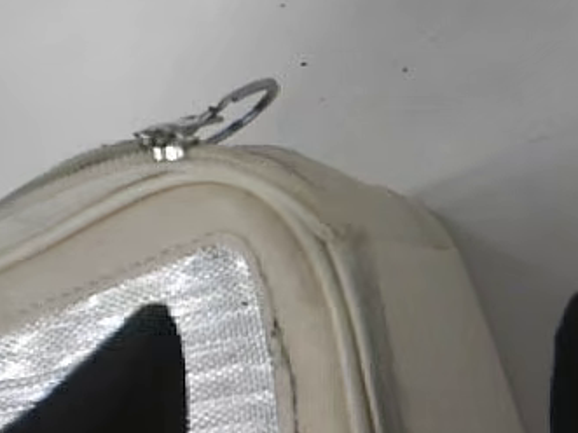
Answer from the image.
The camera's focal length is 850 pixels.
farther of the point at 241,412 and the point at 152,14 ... The point at 152,14
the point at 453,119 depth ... 28.2 centimetres
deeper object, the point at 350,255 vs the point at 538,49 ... The point at 538,49
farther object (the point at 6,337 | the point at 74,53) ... The point at 74,53
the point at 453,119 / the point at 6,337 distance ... 15.9 centimetres
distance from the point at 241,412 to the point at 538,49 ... 17.4 centimetres
